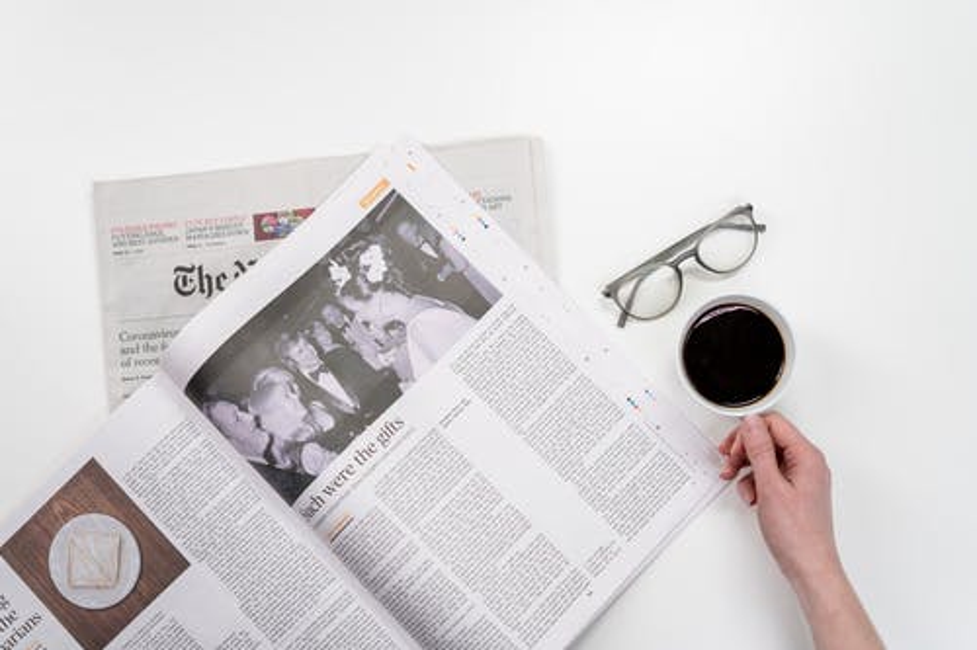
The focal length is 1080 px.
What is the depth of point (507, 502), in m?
0.809
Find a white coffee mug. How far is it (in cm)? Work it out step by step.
Pixel: (784, 367)
Edge pixels: (733, 416), (751, 297)
Size in the image = sqrt((751 - 733)^2 + (416 - 297)^2) = 120 px
True size: about 8.5 cm
Distance = focal length * true size / size in the image = 1080 * 8.5 / 120 = 76.5 cm
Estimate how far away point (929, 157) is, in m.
0.804
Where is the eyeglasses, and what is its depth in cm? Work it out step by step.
Pixel: (667, 272)
Edge pixels: (618, 307), (757, 223)
Size in the image = sqrt((757 - 618)^2 + (307 - 223)^2) = 162 px
True size: about 12.0 cm
Distance = focal length * true size / size in the image = 1080 * 12.0 / 162 = 80.0 cm
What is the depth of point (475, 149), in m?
0.813
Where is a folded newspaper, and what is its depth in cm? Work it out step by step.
Pixel: (243, 227)
Edge pixels: (102, 278), (540, 153)
Size in the image = sqrt((540 - 102)^2 + (278 - 153)^2) = 455 px
True size: about 34.9 cm
Distance = focal length * true size / size in the image = 1080 * 34.9 / 455 = 82.8 cm
